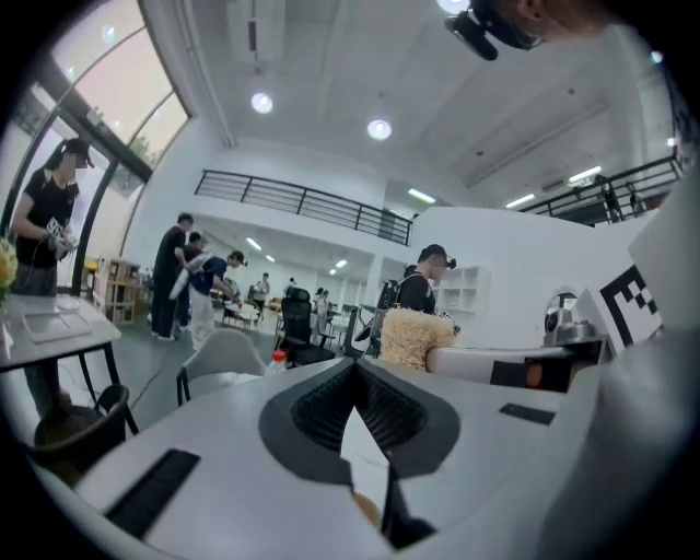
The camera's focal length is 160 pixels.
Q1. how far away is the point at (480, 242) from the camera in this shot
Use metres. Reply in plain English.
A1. From the viewpoint of this photo, the point at (480, 242) is 2.23 m away.

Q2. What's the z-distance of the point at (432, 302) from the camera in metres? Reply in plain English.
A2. The range from the camera to the point at (432, 302) is 1.06 m.

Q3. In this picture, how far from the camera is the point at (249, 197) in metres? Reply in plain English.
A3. Looking through the camera, the point at (249, 197) is about 3.48 m away.

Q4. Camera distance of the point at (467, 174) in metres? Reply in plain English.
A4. From where the picture was taken, the point at (467, 174) is about 4.43 m away.

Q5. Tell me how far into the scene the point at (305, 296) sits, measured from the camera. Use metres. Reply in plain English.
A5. The distance from the camera to the point at (305, 296) is 2.15 m.

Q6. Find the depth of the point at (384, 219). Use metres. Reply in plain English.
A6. The point at (384, 219) has a depth from the camera of 4.49 m.

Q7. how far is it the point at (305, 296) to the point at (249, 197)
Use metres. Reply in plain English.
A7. distance from the point at (305, 296) to the point at (249, 197) is roughly 3.26 m

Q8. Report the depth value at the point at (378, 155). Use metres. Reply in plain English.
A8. Measured from the camera, the point at (378, 155) is 4.19 m away.

